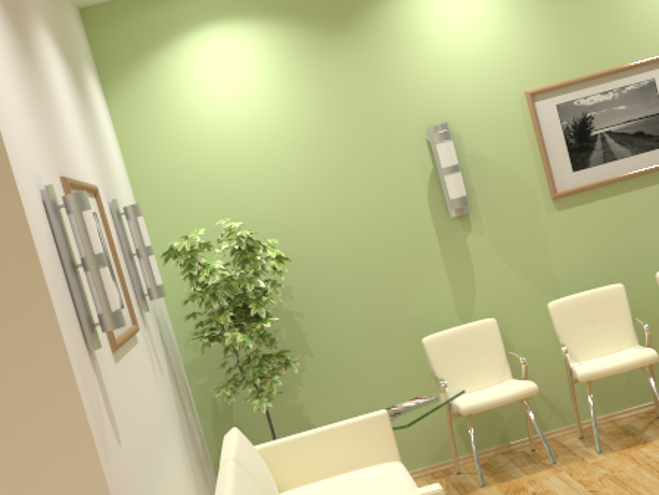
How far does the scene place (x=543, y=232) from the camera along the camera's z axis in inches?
326

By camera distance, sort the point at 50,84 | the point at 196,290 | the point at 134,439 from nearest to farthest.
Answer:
the point at 134,439 → the point at 50,84 → the point at 196,290

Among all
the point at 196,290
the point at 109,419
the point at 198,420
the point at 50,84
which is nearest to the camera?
the point at 109,419

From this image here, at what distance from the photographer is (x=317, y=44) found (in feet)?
26.9

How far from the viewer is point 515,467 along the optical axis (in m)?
7.79

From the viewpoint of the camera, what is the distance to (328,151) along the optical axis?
8.20m

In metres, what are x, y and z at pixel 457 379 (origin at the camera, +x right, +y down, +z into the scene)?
(0.79, 0.82, 8.02)

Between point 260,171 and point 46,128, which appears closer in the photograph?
point 46,128

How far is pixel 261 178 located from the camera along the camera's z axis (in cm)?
817

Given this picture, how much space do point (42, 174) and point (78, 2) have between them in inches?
139

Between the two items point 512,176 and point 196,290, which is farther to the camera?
point 512,176

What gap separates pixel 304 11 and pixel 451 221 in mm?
1581

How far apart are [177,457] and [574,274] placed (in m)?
3.16

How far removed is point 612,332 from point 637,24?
1948mm

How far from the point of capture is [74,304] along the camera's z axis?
4.48 metres

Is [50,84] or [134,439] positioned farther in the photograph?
[50,84]

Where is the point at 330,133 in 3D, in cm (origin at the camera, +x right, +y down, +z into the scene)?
(1, -70, 820)

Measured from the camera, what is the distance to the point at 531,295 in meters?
8.29

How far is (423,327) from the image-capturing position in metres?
8.24

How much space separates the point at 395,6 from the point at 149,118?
1664mm

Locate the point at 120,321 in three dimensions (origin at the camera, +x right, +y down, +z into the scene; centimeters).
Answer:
(-71, 26, 449)

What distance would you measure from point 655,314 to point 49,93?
4.44 meters

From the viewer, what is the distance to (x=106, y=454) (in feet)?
13.9
